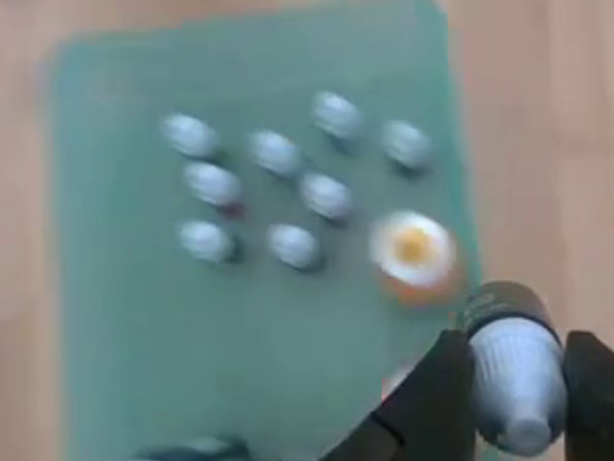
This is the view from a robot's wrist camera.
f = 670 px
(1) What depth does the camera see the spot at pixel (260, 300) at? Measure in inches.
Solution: approx. 14.5 in
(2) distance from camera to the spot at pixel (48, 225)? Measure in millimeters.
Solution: approx. 396 mm
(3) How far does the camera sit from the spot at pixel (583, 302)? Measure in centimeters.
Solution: approx. 34.3 cm
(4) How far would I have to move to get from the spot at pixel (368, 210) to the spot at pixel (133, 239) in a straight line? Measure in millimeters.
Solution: approx. 127 mm
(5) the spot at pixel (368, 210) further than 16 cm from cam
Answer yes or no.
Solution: yes
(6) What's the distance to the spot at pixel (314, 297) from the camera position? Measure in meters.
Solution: approx. 0.365 m
